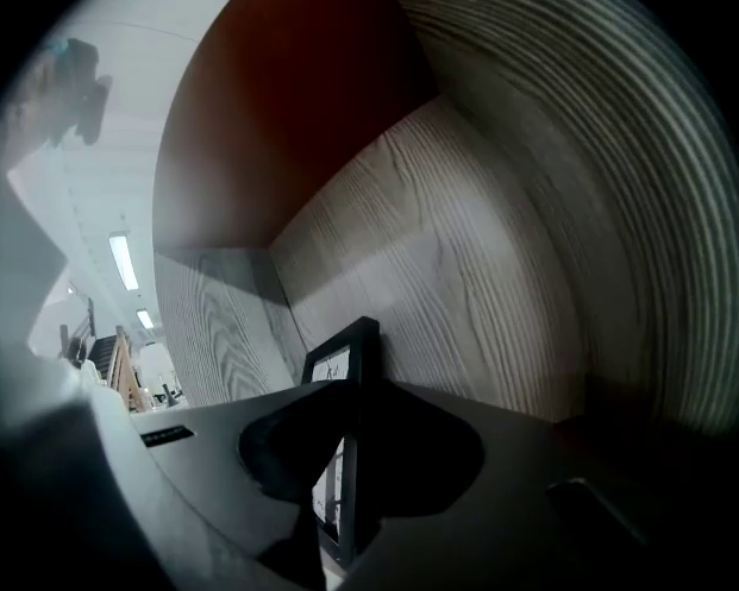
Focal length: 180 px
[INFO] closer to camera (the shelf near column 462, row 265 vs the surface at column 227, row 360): the shelf near column 462, row 265
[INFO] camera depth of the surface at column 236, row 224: 14.9 centimeters
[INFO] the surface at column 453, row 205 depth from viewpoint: 11.0 centimeters
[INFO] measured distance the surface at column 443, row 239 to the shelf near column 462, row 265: 2.3 centimeters
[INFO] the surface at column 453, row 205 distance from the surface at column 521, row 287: 7.1 centimeters
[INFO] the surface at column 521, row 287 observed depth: 9.7 centimeters
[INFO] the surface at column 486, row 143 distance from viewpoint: 8.8 centimeters
